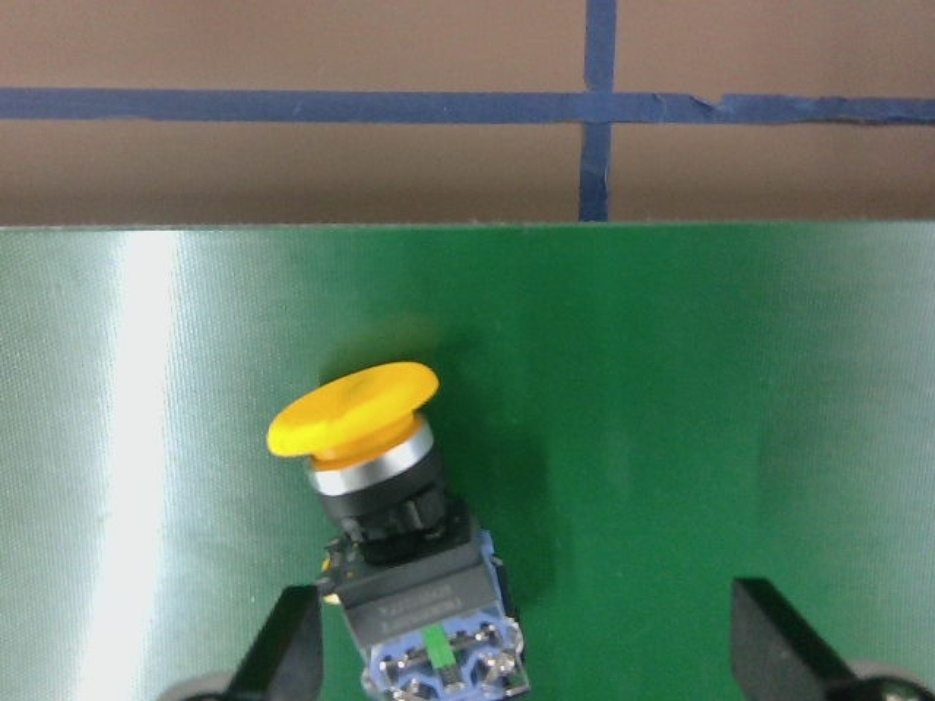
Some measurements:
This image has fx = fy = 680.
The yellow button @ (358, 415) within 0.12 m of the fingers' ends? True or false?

true

